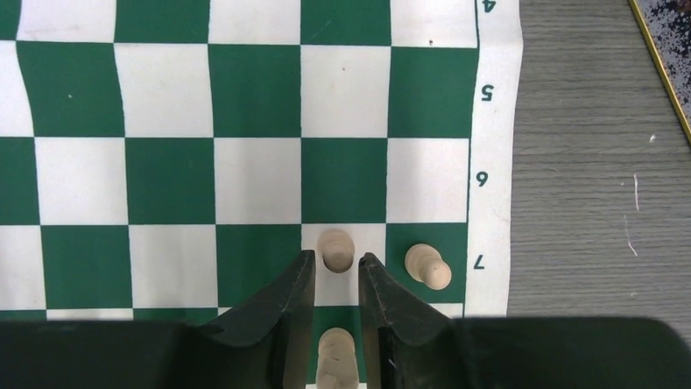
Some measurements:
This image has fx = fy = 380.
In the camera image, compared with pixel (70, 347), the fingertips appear higher.
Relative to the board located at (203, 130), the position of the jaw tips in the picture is lower.
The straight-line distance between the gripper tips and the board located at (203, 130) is 0.077m.
